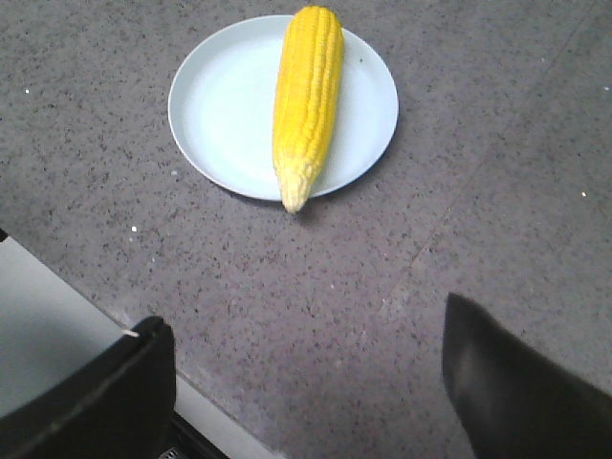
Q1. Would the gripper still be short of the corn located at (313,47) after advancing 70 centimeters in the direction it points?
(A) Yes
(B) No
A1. B

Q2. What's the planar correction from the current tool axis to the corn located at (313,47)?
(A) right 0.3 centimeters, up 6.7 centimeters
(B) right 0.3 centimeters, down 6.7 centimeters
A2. A

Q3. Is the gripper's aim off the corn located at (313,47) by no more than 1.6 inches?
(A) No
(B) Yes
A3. A

